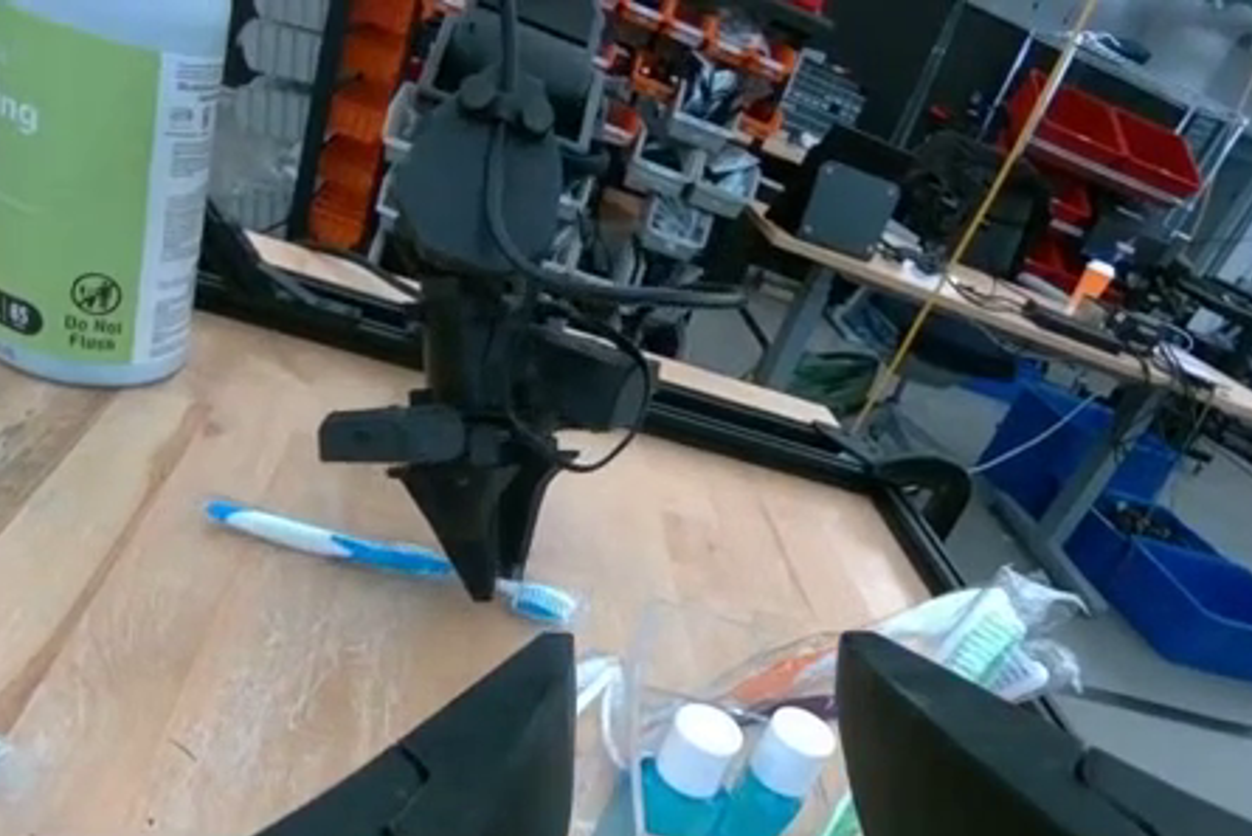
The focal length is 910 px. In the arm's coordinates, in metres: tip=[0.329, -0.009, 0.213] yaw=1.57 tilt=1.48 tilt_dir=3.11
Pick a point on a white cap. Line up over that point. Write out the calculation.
White cap: at (704, 741)
Where the gripper would land: below the picture
Gap right in the picture ≈ 0.051 m
Gap up in the picture ≈ 0.126 m
Picture right, in the arm's axes = (cos(yaw), sin(yaw)) = (cos(1.57), sin(1.57)) = (0.001, 1.000)
Picture up, in the arm's axes = (-sin(yaw), cos(yaw)) = (-1.000, 0.001)
Move = gap right × picture right + gap up × picture up = 0.051 × (0.001, 1.000) + 0.126 × (-1.000, 0.001) = (-0.126, 0.051) m
Goal = tip + move = (0.329, -0.009) + (-0.126, 0.051) = (0.203, 0.042) m
Length of the move = √((-0.126)² + 0.051²) = 0.136 m
Lined up already (within 0.02 m)? 0.136 ≥ 0.02, so no
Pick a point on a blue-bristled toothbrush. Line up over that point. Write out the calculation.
Blue-bristled toothbrush: at (541, 603)
Where the gripper would land: below the picture
Gap right in the picture ≈ 0.009 m
Gap up in the picture ≈ 0.310 m
Picture right, in the arm's axes = (cos(yaw), sin(yaw)) = (cos(1.57), sin(1.57)) = (0.001, 1.000)
Picture up, in the arm's axes = (-sin(yaw), cos(yaw)) = (-1.000, 0.001)
Move = gap right × picture right + gap up × picture up = 0.009 × (0.001, 1.000) + 0.310 × (-1.000, 0.001) = (-0.310, 0.009) m
Goal = tip + move = (0.329, -0.009) + (-0.310, 0.009) = (0.019, 0.000) m
Length of the move = √((-0.310)² + 0.009²) = 0.310 m
Lined up already (within 0.02 m)? 0.310 ≥ 0.02, so no
